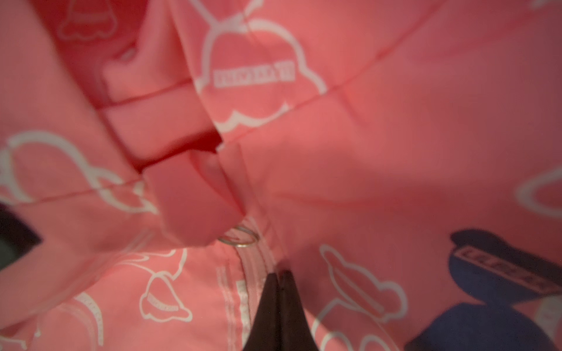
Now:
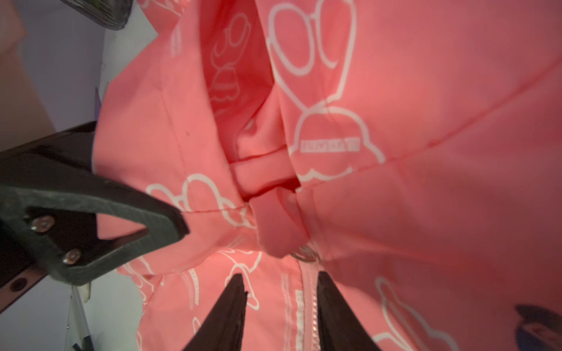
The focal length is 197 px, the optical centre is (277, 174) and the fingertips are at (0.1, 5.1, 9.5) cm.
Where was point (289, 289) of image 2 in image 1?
[228, 283]
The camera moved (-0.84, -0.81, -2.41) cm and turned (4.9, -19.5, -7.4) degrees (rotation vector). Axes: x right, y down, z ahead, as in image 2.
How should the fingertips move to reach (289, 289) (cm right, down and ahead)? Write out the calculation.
Match in image 1: (228, 283)
Lens distortion: small, but non-square pixels can throw off triangulation
Estimated depth ≈ 12.8 cm
Right of the camera ≈ 0.7 cm
Down from the camera ≈ 7.0 cm
From the fingertips = (right, down, depth) - fingertips = (0.7, 7.0, 12.8) - (0.1, 5.1, 9.5) = (0.6, 1.9, 3.3) cm
Between the fingers? no
